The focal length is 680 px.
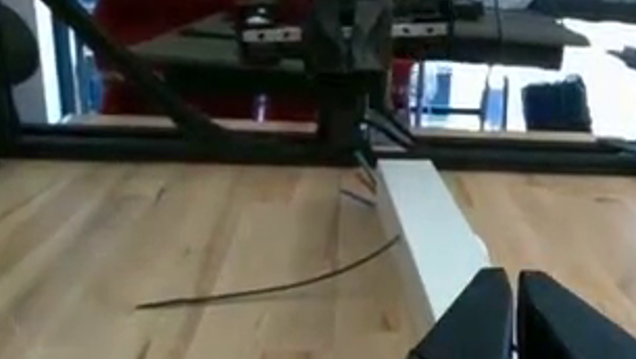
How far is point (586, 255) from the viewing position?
0.547 metres

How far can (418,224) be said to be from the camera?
19.08 inches

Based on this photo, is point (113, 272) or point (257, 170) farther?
point (257, 170)

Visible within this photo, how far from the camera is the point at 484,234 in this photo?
0.592 metres

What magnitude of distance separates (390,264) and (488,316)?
46.2 centimetres

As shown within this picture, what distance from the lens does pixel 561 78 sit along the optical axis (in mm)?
3084

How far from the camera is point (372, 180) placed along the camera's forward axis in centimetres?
70.3

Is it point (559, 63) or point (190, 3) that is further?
point (190, 3)

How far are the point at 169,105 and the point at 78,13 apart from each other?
4.99 inches

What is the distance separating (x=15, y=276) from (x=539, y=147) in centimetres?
56.5

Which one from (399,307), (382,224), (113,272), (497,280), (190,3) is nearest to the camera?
(497,280)

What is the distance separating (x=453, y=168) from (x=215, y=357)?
419 millimetres

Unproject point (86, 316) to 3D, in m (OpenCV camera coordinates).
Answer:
(-0.147, 0.089, 0.478)

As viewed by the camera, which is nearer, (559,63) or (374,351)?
(374,351)

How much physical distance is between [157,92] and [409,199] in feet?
1.186

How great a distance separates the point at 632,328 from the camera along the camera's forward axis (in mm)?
439

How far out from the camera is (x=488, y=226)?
0.607 meters

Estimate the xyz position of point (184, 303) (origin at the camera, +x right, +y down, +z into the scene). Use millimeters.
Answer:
(-87, 85, 489)

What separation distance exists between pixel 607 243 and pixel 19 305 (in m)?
0.457

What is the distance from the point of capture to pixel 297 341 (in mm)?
441

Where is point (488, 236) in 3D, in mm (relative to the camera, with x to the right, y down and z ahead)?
(153, 51, 587)

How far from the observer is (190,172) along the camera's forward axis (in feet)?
2.458

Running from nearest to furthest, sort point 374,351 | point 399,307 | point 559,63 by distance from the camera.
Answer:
point 374,351, point 399,307, point 559,63
